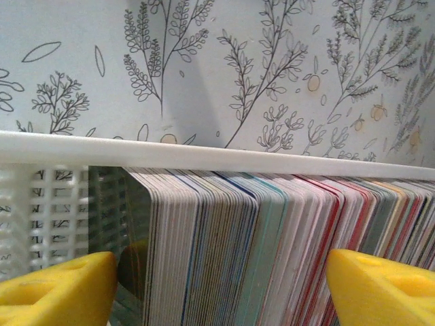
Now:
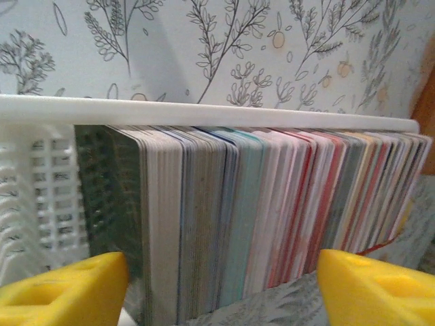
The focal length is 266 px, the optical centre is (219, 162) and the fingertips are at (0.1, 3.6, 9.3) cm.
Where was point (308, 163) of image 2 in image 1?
[333, 218]
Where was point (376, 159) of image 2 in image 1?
[407, 214]
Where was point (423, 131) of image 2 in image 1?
out of view
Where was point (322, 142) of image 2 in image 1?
[350, 195]
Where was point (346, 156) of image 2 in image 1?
[376, 211]
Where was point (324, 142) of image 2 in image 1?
[352, 195]
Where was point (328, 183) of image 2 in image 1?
[353, 238]
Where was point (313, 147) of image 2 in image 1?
[340, 202]
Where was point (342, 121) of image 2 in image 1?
[373, 169]
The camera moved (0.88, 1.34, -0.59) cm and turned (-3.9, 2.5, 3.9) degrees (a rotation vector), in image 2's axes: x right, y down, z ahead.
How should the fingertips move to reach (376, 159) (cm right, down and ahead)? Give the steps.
Match in image 1: (407, 214)
Lens distortion: small
Without the rotation = (407, 214) rotated by (3.9, -2.5, -3.9) degrees = (391, 182)
Shift in y = 182 − 159 = 23 px
Pixels from centre = 182 − 162 = 20 px
Depth = (focal length × move down − pixels from centre × move ahead) ÷ shift = (266 × 1.34 − 20 × (-0.59)) ÷ 23 = (356.44 − (-11.8)) ÷ 23 = 368.24 ÷ 23 = 16.0 cm
Right of the camera = (x − centre x) × depth ÷ focal length = (376 − 219) × 16.0 ÷ 266 = 9.4 cm
Down from the camera = (y − centre y) × depth ÷ focal length = (159 − 162) × 16.0 ÷ 266 = -0.2 cm
From the fingertips = (right, down, depth) − fingertips = (9.4, -0.2, 16.0) − (0.1, 3.6, 9.3) = (9.3, -3.8, 6.7) cm
If I closed now, would that point be between the fingertips? no
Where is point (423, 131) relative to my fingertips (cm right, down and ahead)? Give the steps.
Match in image 1: out of view, so can't triangulate
Depth by eye ≈ 26.0 cm
Right of the camera ≈ 20.2 cm
Down from the camera ≈ -3.1 cm
From the fingertips = (right, down, depth) − fingertips = (20.2, -3.1, 26.0) − (0.1, 3.6, 9.3) = (20.1, -6.7, 16.7) cm
If I closed now, would that point be between the fingertips? no
